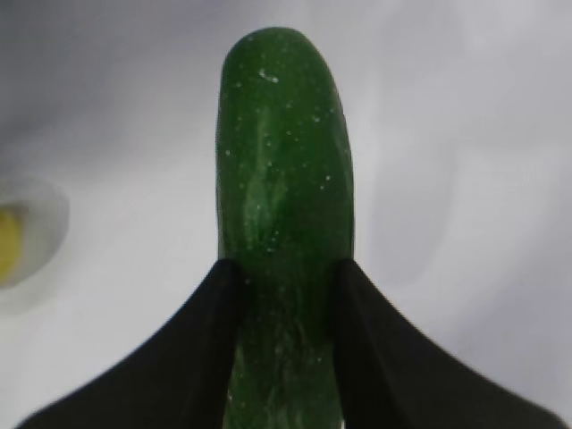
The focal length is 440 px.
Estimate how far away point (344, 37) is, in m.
0.265
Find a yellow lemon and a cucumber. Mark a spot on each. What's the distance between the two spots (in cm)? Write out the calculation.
Yellow lemon: at (11, 231), depth ≈ 25.0 cm
Cucumber: at (284, 176), depth ≈ 11.0 cm
Offset across the image ≈ 15.7 cm
Depth offset = 25.0 − 11.0 = 14.0 cm
Total distance = √(offset across the image² + depth offset²) = √(15.7² + 14.0²) = 21.0 cm
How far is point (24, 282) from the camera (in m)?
0.256
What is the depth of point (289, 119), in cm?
11.2
